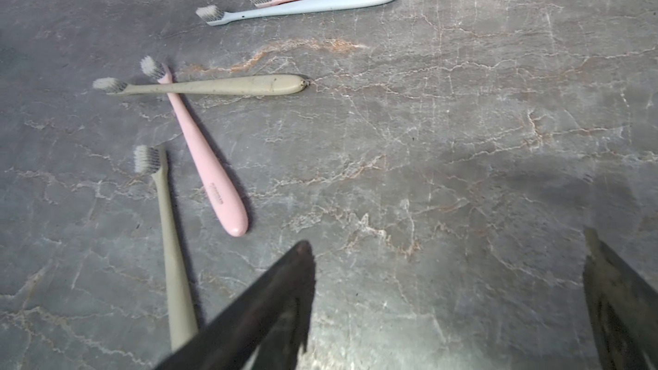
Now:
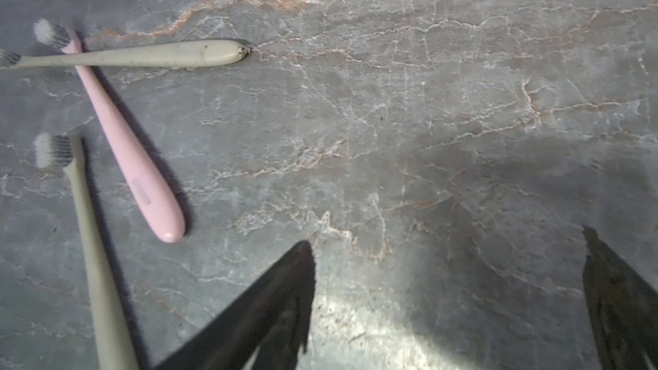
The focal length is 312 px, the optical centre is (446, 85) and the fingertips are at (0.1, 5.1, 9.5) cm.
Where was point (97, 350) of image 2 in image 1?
[169, 329]
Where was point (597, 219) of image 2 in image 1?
[590, 223]
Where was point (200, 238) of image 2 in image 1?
[259, 235]
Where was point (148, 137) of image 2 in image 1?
[221, 151]
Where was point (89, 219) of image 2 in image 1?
[169, 217]
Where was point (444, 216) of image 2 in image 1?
[463, 219]
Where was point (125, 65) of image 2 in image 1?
[207, 93]
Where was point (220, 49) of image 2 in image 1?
[286, 81]
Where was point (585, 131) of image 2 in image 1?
[578, 150]
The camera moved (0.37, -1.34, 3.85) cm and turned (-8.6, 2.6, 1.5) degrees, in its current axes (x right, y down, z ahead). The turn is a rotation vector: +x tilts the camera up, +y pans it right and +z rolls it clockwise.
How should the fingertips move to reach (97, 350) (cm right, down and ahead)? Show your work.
Same point in image 1: (169, 329)
Lens distortion: small
Corrected for the turn = (169, 329) rotated by (8.6, -2.6, -1.5) degrees = (178, 275)
Disparity in x = 178 - 97 = 81 px
Pixels from centre = 178 - 446 = -268 px
Depth = (focal length · move right - pixels from centre · move ahead) / disparity = (312 · 0.37 - (-268) · 3.85) / 81 = (115.44 - (-1031.8)) / 81 = 1147.24 / 81 = 14.2 cm
Right of the camera ≈ -15.9 cm
Down from the camera ≈ 11.3 cm
From the fingertips = (right, down, depth) - fingertips = (-15.9, 11.3, 14.2) - (0.1, 5.1, 9.5) = (-16.0, 6.2, 4.7) cm
Is that point where the fingertips would close? no
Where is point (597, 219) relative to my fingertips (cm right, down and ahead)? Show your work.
Same point in image 1: (590, 223)
Lens distortion: small
Corrected for the turn = (590, 223) rotated by (8.6, -2.6, -1.5) degrees = (569, 165)
Disparity in y = 165 - 219 = -54 px
Pixels from centre = 165 - 85 = 80 px
Depth = (focal length · move down - pixels from centre · move ahead) / disparity = (312 · (-1.34) - 80 · 3.85) / (-54) = (-418.08 - 308) / (-54) = -726.08 / (-54) = 13.4 cm
Right of the camera ≈ 6.5 cm
Down from the camera ≈ 5.4 cm
From the fingertips = (right, down, depth) - fingertips = (6.5, 5.4, 13.4) - (0.1, 5.1, 9.5) = (6.4, 0.3, 3.9) cm
Is that point where the fingertips would close? no
